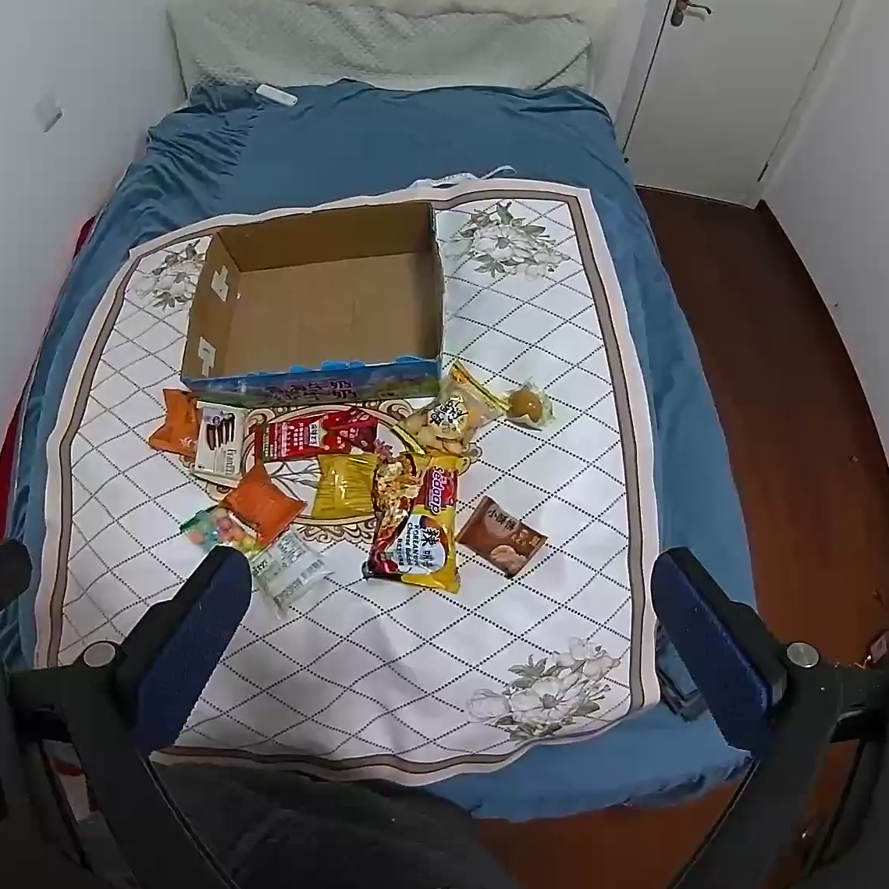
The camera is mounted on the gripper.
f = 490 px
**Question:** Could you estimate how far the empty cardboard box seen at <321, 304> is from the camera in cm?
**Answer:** The depth is 59.6cm.

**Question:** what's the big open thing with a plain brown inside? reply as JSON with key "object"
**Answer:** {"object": "cardboard box"}

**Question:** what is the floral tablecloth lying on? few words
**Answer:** a bed with blue bedding

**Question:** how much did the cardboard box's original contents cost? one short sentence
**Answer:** The photo doesn't show a price, so I can't tell.

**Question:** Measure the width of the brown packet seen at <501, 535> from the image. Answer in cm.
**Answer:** Looks like 5.2cm.

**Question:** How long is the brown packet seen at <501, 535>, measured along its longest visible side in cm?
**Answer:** Roughly 7.4cm at its longest.

